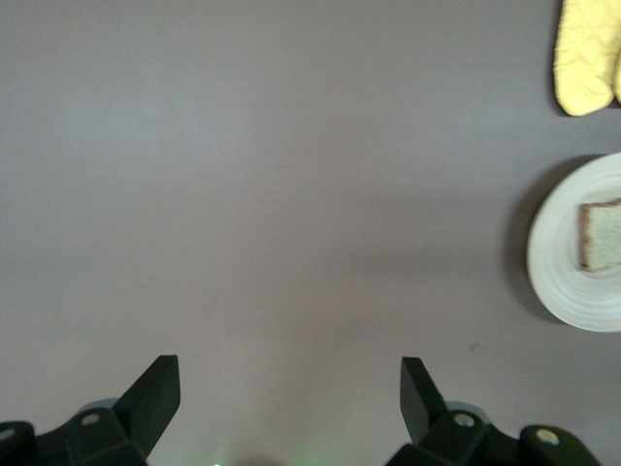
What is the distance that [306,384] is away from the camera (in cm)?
67.2

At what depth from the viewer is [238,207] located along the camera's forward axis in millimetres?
599

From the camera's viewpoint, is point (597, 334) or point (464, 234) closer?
point (464, 234)

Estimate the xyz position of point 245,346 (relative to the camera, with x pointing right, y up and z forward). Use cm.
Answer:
(-11.9, -18.8, 65.0)

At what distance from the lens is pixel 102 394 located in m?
0.656

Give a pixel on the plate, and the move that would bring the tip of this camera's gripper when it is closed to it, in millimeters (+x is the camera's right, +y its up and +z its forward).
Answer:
(557, 267), offset (421, 11, 464)

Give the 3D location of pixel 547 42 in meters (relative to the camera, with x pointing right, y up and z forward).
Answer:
(0.360, 0.300, 0.574)

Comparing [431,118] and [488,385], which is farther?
[488,385]

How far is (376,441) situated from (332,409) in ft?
0.366

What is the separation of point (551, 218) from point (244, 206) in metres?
0.494

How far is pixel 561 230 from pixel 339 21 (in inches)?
19.17

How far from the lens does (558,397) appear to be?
706 millimetres

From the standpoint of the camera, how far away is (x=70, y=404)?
2.153 feet

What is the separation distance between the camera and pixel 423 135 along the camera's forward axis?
593 mm

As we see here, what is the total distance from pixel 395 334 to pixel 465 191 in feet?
0.888

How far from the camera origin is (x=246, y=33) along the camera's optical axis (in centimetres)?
54.9

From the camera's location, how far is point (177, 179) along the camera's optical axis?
58.6cm

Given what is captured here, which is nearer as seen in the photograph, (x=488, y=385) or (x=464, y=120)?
(x=464, y=120)
